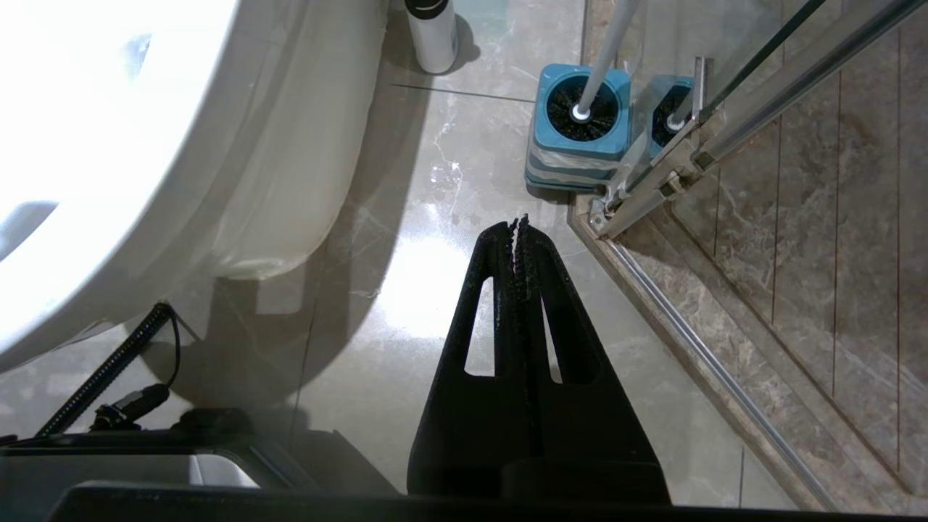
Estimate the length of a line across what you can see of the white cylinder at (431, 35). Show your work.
Physical size ≈ 6.1 cm
Opposite edges: (412, 39), (457, 31)
Size in the image = √((457 - 412)² + (39 - 31)²) = 46 px
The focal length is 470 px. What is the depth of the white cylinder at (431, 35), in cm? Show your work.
Distance = focal length · physical size / size in the image = 470 · 6.1 / 46 = 62.3 cm
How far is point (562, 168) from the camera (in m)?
0.545
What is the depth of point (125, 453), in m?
0.403
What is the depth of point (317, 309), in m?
0.653
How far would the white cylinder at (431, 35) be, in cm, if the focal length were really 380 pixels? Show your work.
Distance = focal length · physical size / size in the image = 380 · 6.1 / 46 = 50.4 cm
